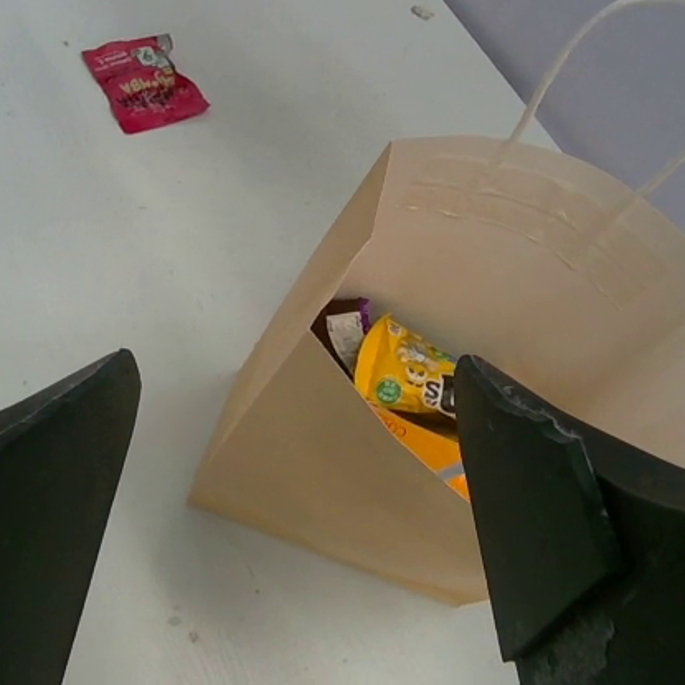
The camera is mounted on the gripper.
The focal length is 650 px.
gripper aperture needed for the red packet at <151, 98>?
About 2.8 in
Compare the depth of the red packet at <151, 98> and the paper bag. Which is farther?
The red packet
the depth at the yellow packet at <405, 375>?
About 15.8 in
